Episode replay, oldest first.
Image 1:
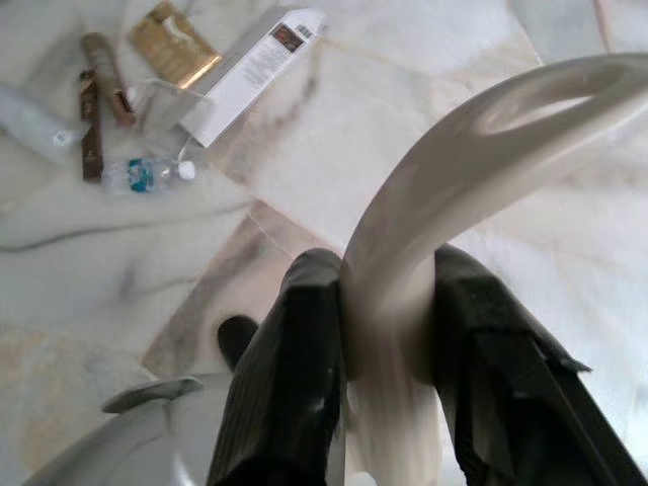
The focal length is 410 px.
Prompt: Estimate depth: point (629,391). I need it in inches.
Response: 25.4 inches

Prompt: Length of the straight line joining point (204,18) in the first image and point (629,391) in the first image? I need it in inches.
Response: 35.0 inches

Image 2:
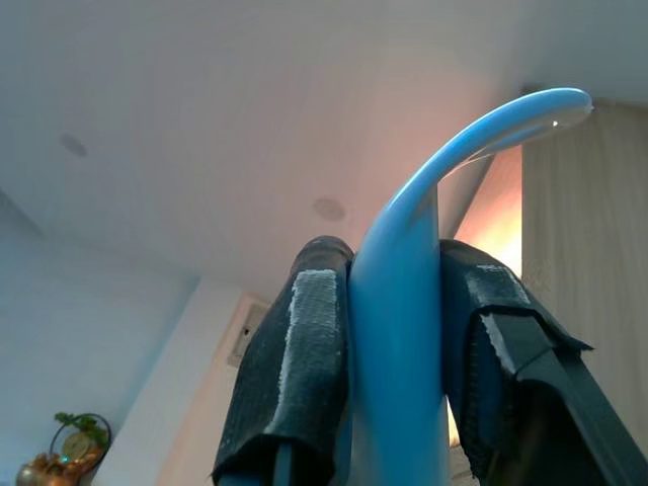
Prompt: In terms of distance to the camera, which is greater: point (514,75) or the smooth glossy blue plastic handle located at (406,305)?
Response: point (514,75)

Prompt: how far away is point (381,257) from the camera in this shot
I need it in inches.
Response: 3.0 inches

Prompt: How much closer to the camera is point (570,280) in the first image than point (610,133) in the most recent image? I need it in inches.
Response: 6.7 inches

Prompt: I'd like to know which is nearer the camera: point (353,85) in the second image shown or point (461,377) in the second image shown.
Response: point (461,377) in the second image shown

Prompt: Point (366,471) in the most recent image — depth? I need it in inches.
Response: 3.0 inches

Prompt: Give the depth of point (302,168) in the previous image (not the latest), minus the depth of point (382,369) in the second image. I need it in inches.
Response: 22.8 inches

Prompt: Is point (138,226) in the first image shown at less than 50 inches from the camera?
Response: yes

